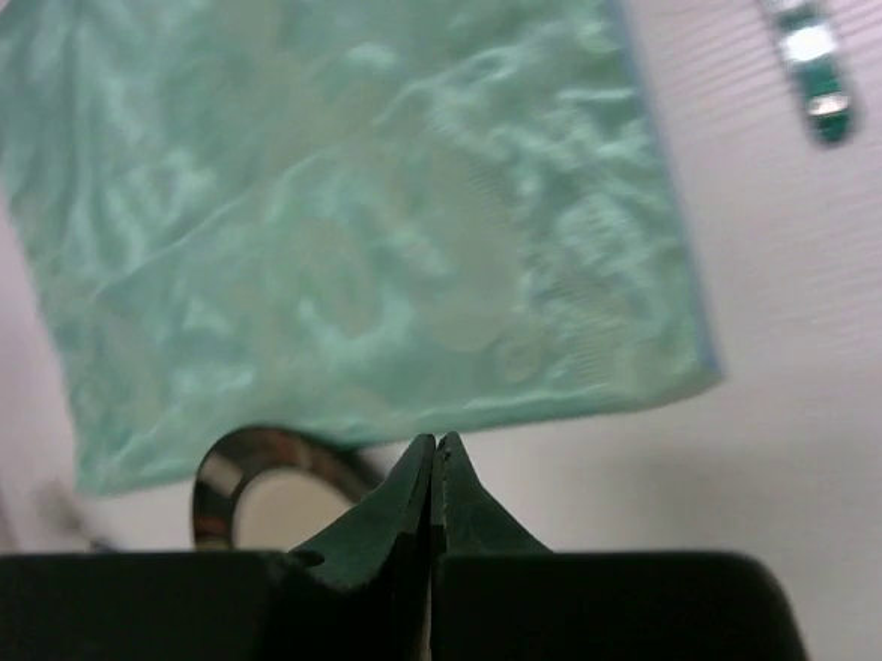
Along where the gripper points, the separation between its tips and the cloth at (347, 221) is 175mm.
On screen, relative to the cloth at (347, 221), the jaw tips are lower.
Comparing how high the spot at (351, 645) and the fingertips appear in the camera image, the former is lower.
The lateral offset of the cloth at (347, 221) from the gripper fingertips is 52mm left.
